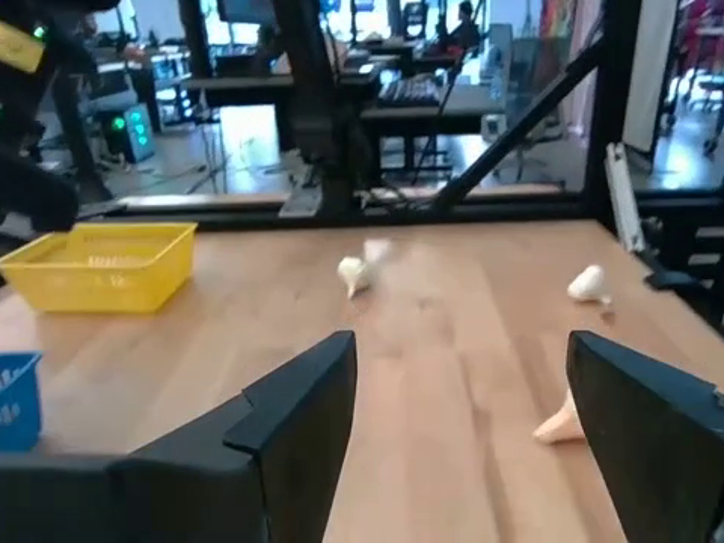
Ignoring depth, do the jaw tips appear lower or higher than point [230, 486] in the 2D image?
higher

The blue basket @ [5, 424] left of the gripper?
yes

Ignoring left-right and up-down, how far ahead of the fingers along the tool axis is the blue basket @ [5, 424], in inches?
5.8 in

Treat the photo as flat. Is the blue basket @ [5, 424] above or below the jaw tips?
below

